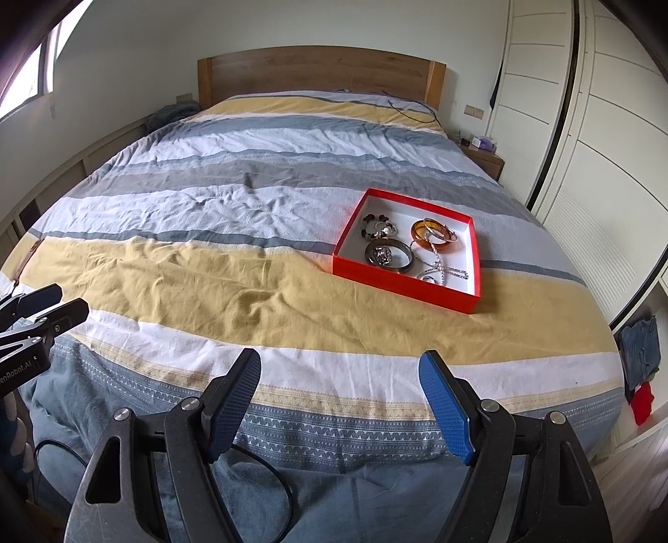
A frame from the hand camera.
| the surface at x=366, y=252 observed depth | 38.2 centimetres |
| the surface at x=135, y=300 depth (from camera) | 27.9 centimetres |
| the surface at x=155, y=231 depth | 39.0 centimetres |
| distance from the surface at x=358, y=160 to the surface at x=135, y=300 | 62.4 centimetres |
